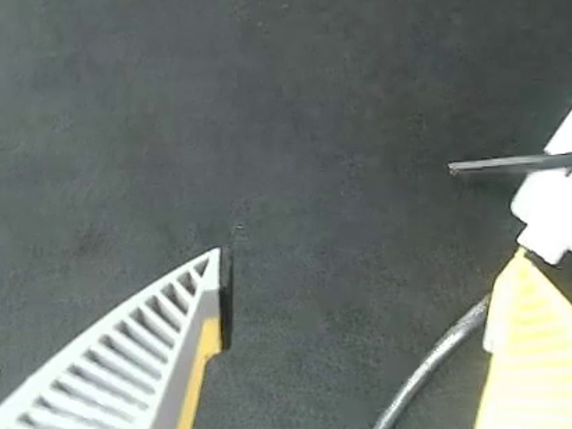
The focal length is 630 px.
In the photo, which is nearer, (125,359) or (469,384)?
(125,359)

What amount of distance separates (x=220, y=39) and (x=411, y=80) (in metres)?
0.079

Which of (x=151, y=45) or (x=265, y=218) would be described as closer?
(x=265, y=218)

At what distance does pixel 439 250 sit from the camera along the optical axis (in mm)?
225

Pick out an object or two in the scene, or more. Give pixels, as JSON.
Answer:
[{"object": "thin black wire", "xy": [569, 157]}]

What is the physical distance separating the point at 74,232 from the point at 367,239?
120 mm

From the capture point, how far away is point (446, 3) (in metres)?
0.233

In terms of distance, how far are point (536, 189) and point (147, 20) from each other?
16.7 centimetres

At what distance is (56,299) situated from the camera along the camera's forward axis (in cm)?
26.0

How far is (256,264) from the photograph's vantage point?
0.790 feet

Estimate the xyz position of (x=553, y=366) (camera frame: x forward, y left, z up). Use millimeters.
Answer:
(100, -40, -23)

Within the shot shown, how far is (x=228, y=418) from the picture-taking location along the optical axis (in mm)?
237

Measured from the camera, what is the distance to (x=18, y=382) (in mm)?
260

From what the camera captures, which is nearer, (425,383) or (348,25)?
(425,383)

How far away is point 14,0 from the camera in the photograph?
11.14 inches

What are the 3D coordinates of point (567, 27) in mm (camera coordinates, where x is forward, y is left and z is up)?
(222, -97, 65)

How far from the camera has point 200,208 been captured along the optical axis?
0.816 ft

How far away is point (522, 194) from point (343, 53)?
0.273 feet
